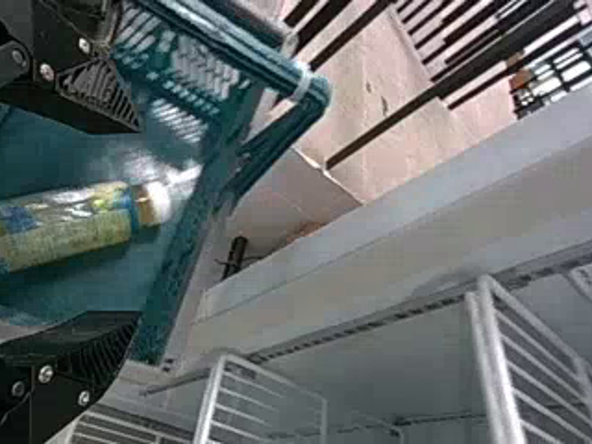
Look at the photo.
Question: ok so the point at x=457, y=163 and the point at x=389, y=172, which one is further away from the camera in this shot
[A] the point at x=389, y=172
[B] the point at x=457, y=163
Answer: A

Question: Looking at this photo, what's the depth of the point at x=100, y=97?
[A] 15.4 centimetres
[B] 3.6 centimetres
[C] 7.5 centimetres
Answer: A

Question: Tell me which of the point at x=293, y=224 and the point at x=444, y=393 sits nearer to the lens.
[A] the point at x=444, y=393
[B] the point at x=293, y=224
Answer: A

